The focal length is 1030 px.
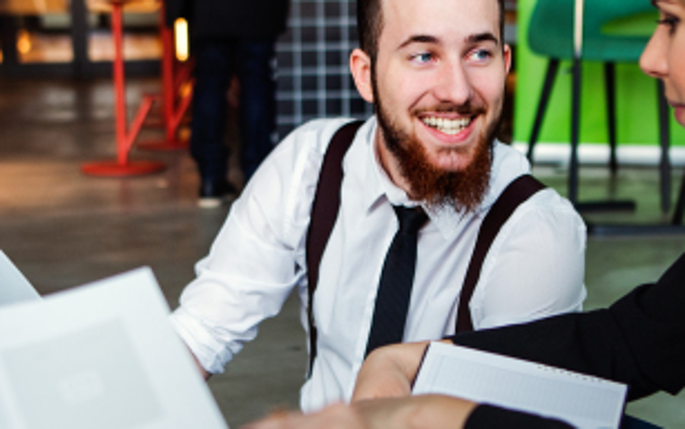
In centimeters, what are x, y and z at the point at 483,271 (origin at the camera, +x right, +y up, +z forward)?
(18, -7, 130)

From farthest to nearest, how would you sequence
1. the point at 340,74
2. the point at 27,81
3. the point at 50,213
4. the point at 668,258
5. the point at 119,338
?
the point at 27,81
the point at 340,74
the point at 50,213
the point at 668,258
the point at 119,338

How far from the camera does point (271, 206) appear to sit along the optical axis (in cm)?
141

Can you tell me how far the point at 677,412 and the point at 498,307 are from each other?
3.01 feet

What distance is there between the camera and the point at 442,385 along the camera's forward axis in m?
0.94

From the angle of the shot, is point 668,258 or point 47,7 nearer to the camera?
point 668,258

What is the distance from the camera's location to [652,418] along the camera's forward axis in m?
1.99

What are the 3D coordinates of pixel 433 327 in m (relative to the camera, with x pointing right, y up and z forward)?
(0.12, -0.15, 1.37)

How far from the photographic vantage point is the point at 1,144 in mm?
5514

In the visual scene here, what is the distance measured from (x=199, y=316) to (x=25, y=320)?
812 millimetres

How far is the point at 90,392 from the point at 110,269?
2.51 metres

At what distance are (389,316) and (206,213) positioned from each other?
2516mm

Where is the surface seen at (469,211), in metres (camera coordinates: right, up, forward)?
(0.17, 0.00, 1.38)

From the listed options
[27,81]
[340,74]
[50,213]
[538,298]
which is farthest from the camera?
[27,81]

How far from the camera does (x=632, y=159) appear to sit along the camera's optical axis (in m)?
4.76

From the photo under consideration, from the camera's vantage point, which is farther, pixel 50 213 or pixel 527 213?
pixel 50 213

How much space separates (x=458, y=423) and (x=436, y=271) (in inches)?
27.6

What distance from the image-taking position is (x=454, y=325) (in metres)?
1.37

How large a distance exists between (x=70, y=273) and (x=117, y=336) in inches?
98.3

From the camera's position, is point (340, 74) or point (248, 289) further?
point (340, 74)

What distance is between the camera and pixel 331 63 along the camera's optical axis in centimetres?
493

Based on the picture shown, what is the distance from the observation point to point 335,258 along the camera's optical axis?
4.58 ft

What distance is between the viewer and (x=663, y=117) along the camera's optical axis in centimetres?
357
